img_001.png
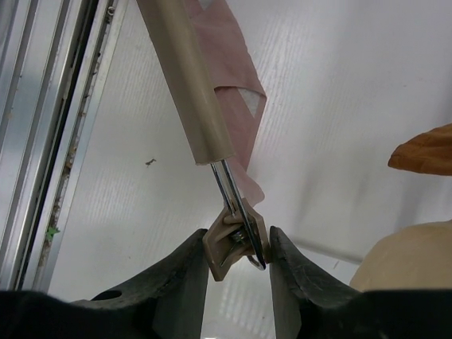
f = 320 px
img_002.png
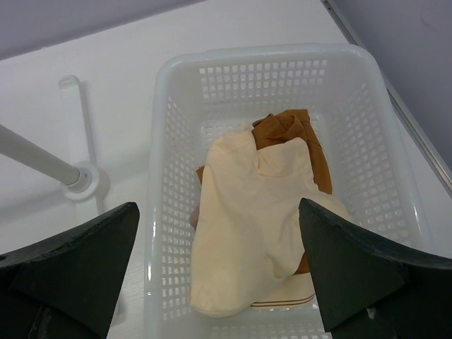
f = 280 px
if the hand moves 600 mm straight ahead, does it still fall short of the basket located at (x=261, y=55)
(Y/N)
N
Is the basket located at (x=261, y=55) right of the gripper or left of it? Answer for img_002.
right
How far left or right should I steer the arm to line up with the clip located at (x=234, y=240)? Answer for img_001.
2 mm left
